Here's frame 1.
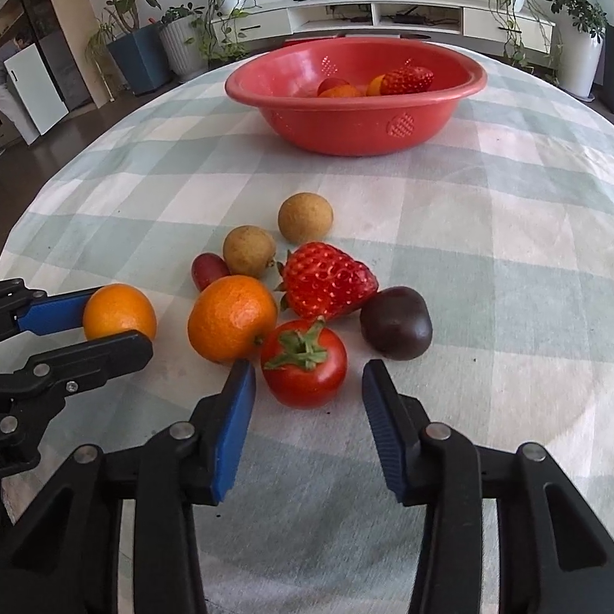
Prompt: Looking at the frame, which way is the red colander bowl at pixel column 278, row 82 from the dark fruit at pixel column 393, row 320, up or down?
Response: up

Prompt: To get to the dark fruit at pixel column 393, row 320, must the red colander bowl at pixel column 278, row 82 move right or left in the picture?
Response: right

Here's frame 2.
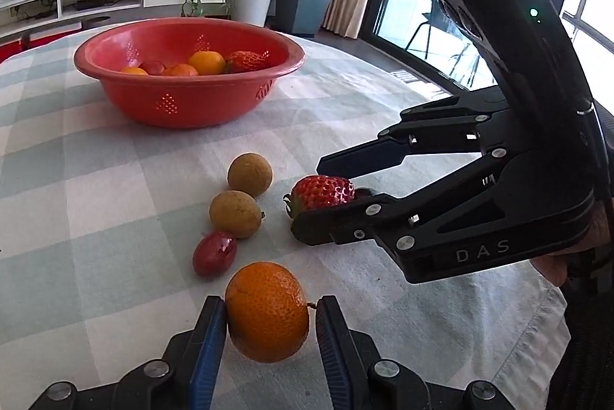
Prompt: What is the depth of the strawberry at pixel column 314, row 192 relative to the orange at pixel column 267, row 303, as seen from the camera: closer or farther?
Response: farther

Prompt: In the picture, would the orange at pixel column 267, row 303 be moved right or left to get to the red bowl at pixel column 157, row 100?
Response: left

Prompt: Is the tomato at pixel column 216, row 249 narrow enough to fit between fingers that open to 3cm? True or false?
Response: True.

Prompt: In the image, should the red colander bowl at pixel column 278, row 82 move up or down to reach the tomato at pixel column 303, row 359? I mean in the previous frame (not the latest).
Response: down

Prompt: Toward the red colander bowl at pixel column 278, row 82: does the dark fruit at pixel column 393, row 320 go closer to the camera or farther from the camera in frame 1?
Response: farther

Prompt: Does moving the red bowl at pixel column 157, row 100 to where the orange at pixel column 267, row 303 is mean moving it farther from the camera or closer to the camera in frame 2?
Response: closer

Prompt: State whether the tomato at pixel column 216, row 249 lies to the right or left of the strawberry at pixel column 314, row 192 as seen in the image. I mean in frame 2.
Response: left

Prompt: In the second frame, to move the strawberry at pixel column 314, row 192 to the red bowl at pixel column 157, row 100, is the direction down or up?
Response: up

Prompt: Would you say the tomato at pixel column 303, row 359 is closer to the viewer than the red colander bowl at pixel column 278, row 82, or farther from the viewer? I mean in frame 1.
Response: closer

